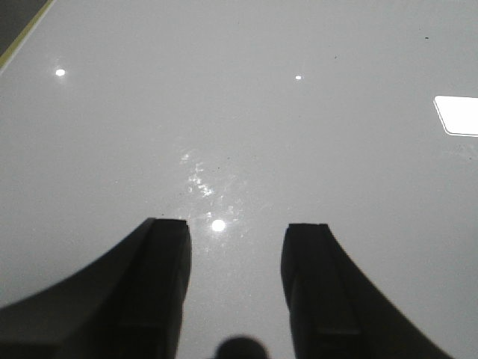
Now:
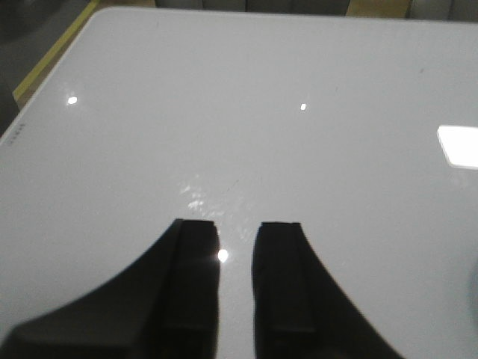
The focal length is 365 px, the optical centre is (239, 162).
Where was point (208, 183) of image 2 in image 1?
[197, 161]
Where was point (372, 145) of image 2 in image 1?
[373, 118]
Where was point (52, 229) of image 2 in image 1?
[25, 213]
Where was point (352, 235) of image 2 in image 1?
[353, 215]
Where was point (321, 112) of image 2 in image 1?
[318, 83]
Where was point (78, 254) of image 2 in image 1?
[54, 241]
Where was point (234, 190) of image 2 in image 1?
[226, 168]
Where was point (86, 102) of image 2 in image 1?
[62, 74]
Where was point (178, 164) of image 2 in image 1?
[164, 141]
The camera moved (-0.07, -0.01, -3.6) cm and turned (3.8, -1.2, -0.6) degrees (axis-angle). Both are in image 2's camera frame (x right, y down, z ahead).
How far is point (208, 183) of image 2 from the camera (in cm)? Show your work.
In image 1: (197, 161)
Lens distortion: small
Corrected for the turn = (197, 161) rotated by (-3.8, 1.2, 0.6) degrees = (205, 185)
Parallax in x = 205 − 208 = -3 px, too small to triangulate
Estimated depth ≈ 45.2 cm
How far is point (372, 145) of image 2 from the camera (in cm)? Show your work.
In image 1: (373, 118)
Lens distortion: small
Corrected for the turn = (373, 118) rotated by (-3.8, 1.2, 0.6) degrees = (381, 144)
Parallax in x = 381 − 372 = 9 px, too small to triangulate
Estimated depth ≈ 50.8 cm
